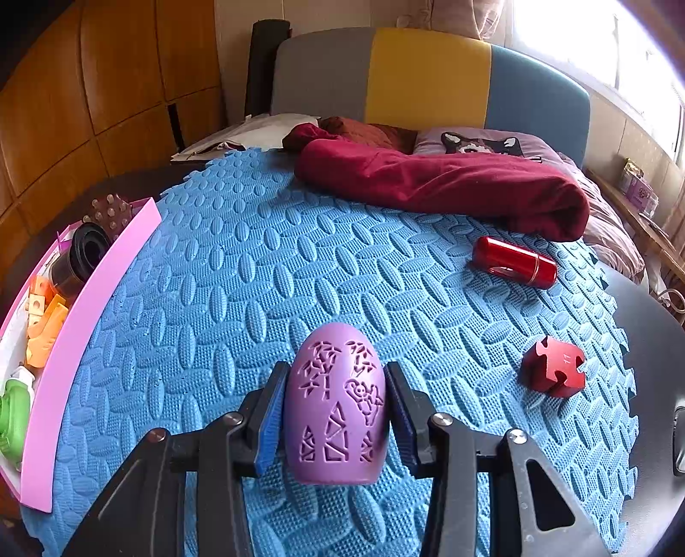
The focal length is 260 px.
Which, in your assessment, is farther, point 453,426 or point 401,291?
point 401,291

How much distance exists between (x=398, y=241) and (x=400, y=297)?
57 millimetres

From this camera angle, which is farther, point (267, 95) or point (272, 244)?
point (267, 95)

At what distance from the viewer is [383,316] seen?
0.151 meters

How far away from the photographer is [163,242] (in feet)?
0.679

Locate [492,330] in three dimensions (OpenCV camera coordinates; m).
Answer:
(0.098, 0.020, 0.144)

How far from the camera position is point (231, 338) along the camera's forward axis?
142 millimetres

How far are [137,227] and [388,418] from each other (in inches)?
10.01

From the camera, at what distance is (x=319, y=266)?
17.9 cm

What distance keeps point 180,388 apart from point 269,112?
103.8cm

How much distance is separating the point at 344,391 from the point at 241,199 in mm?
233

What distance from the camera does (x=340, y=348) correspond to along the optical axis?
108 mm

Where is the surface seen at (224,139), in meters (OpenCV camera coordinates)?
(-0.246, -0.348, 0.460)

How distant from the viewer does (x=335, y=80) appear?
649 mm

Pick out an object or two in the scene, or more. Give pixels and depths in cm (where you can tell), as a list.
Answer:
- cat pillow [479, 143]: 49.0 cm
- maroon blanket [450, 180]: 20.7 cm
- purple egg [334, 406]: 9.1 cm
- red cylinder [513, 261]: 15.7 cm
- pink tray wall [86, 325]
- blue foam mat [240, 274]: 17.5 cm

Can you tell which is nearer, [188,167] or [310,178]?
[310,178]

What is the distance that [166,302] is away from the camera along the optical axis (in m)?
0.159

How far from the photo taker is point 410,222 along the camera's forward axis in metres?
0.216
